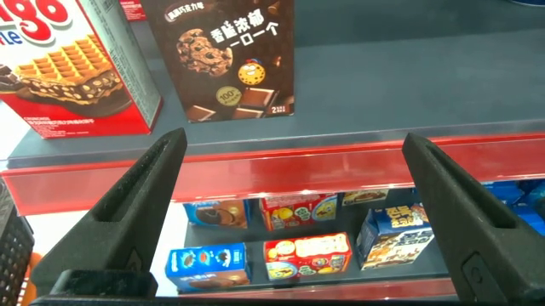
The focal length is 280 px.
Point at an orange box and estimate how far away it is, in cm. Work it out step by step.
Pixel: (303, 256)
Opposite edges: (265, 261), (351, 251)
Size in pixels = √((351 − 265)² + (261 − 251)²) = 87 px
Actual size ≈ 14.0 cm
Depth = focal length × actual size / size in pixels = 280 × 14.0 / 87 = 45.1 cm
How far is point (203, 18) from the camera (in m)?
0.164
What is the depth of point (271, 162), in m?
0.213
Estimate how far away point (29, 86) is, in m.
0.186
